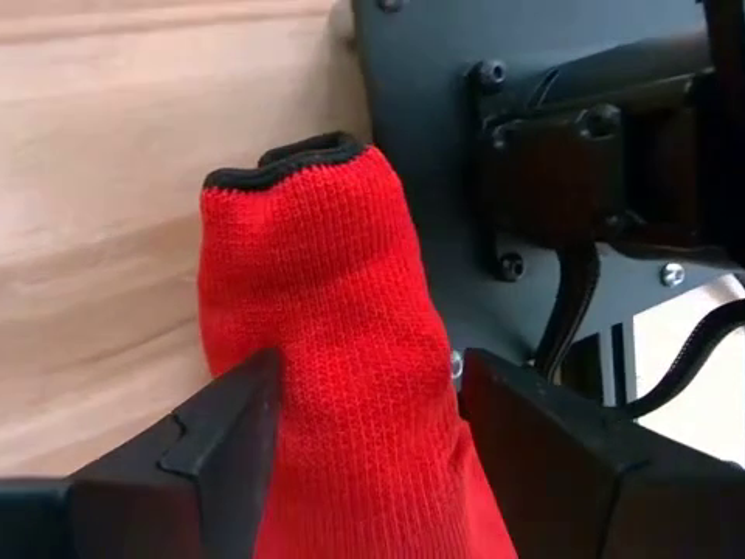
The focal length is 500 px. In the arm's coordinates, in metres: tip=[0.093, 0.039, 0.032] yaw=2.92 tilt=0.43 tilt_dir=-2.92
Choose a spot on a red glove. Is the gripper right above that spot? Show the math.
Red glove: at (339, 326)
Spot straight below the gripper: (381, 365)
Error right in the picture ≈ -0.008 m
Error up in the picture ≈ 0.009 m
Picture right, in the arm's axes = (cos(yaw), sin(yaw)) = (cos(2.92), sin(2.92)) = (-0.976, 0.220)
Picture up, in the arm's axes = (-sin(yaw), cos(yaw)) = (-0.220, -0.976)
Move = error right × picture right + error up × picture up = -0.008 × (-0.976, 0.220) + 0.009 × (-0.220, -0.976) = (0.006, -0.011) m
New position = tip + move = (0.093, 0.039) + (0.006, -0.011) = (0.099, 0.028) m
Distance to move = √(0.006² + (-0.011)²) = 0.013 m
Lined up (within 0.02 m)? 0.013 < 0.02, so yes
